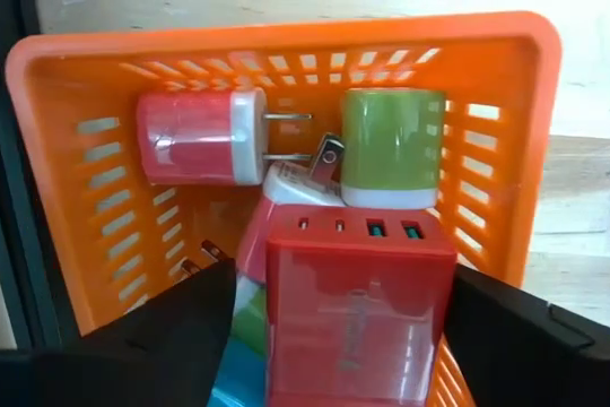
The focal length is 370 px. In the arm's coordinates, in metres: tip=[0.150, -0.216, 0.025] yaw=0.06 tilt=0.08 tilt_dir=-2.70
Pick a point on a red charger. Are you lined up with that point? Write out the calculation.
Red charger: pixel (360, 261)
Spot straight below the gripper: (336, 270)
Gap right in the image ≈ 0.005 m
Gap up in the image ≈ 0.018 m
Image right, in the arm's axes = (cos(yaw), sin(yaw)) = (cos(0.06), sin(0.06)) = (0.998, 0.060)
Image up, in the arm's axes = (-sin(yaw), cos(yaw)) = (-0.060, 0.998)
Move = gap right × image right + gap up × image up = 0.005 × (0.998, 0.060) + 0.018 × (-0.060, 0.998) = (0.004, 0.018) m
Target = tip + move = (0.150, -0.216) + (0.004, 0.018) = (0.154, -0.198) m
Length of the move = √(0.004² + 0.018²) = 0.018 m
Lined up (within 0.02 m)? 0.018 < 0.02, so yes
